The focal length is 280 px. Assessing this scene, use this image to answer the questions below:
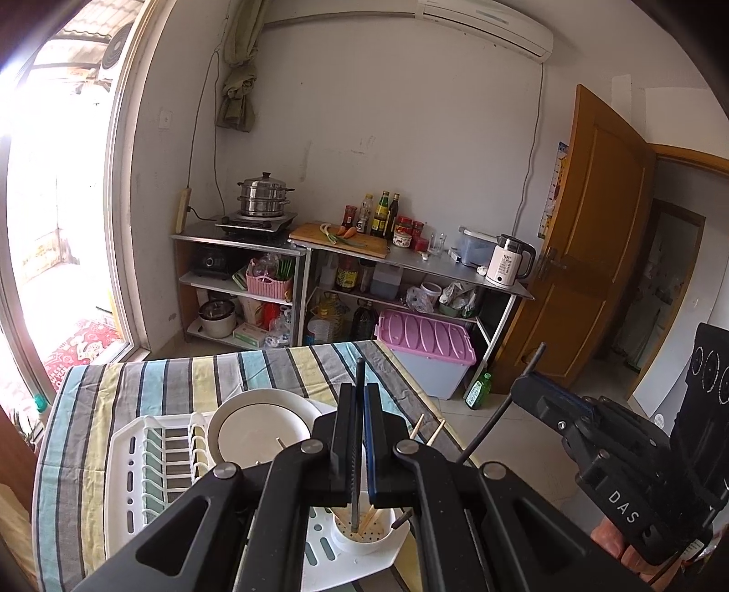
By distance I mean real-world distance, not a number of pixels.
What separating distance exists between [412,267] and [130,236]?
1.269 m

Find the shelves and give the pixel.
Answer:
[410,269]

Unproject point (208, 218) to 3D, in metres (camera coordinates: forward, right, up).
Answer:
(1.404, -0.903, 0.594)

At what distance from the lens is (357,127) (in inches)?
51.05

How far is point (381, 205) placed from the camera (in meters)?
1.442

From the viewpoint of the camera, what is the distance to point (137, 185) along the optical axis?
0.796 metres

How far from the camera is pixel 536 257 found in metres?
1.286

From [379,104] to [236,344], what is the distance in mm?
1579

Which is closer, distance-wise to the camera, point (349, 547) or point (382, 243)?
point (349, 547)

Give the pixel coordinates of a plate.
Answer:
[259,432]

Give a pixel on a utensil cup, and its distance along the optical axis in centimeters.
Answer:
(361, 537), 23.0 centimeters

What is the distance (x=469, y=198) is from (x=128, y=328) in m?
1.977

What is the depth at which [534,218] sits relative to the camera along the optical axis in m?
1.443

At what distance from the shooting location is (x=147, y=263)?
1.019m

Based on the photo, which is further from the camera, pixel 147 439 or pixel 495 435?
pixel 495 435

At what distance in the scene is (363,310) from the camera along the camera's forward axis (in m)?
1.689

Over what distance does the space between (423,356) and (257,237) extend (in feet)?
3.196

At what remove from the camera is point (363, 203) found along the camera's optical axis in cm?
147.3

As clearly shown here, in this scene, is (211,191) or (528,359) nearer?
(211,191)

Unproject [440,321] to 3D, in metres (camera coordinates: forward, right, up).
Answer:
(1.635, 0.476, -0.015)
